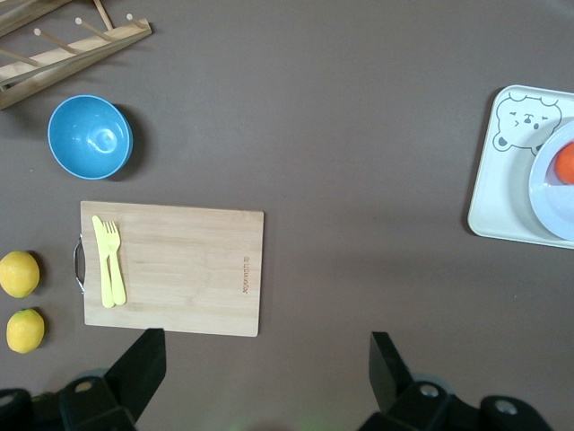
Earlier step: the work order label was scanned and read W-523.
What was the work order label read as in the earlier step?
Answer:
W-523
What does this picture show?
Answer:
A grey tabletop seen from above holds a wooden board with a yellow knife and fork, a bowl, two lemons, a wooden rack and a white tray with a plate, with black robot grippers at the bottom edge.
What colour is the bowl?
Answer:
Bright blue
Find out if the point at column 67, row 233 is farther than 10 inches from the camera
True or false?
Answer:
true
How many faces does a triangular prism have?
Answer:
A triangular prism has five faces.
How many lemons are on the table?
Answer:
There are two lemons on the table.
